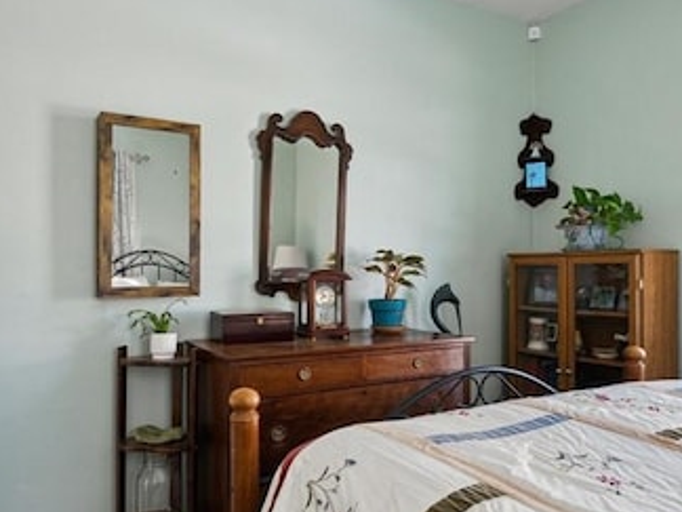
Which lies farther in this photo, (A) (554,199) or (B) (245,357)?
(A) (554,199)

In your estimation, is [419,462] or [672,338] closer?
[419,462]

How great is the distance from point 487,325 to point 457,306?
0.97 feet

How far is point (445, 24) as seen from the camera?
335cm

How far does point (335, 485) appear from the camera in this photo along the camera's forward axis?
3.91 ft

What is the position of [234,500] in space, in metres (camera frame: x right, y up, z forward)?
(-0.28, -0.63, 1.48)

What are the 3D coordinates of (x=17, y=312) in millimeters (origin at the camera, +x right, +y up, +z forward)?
(-1225, -217, 2153)

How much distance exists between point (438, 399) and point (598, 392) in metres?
0.89

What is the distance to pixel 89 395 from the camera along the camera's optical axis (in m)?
2.28

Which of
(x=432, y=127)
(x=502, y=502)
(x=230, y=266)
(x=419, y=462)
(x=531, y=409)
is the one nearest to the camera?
(x=502, y=502)

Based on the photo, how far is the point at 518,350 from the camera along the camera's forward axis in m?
3.32

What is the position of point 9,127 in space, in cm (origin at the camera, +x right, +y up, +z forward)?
(-125, 48, 216)

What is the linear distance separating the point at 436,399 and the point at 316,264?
0.83 metres

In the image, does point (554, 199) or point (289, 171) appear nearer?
point (289, 171)

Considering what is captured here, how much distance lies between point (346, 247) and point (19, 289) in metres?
1.49

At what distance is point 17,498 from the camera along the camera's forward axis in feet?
7.00

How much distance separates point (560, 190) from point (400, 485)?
2799 mm

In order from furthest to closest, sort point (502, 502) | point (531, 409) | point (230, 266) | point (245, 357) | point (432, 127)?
point (432, 127)
point (230, 266)
point (245, 357)
point (531, 409)
point (502, 502)

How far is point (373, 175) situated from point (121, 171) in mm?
1288

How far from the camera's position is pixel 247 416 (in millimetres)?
1485

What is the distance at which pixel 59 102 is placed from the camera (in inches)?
88.8

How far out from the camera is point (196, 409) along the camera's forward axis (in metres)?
2.33

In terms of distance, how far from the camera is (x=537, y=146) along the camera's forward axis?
3.56 metres
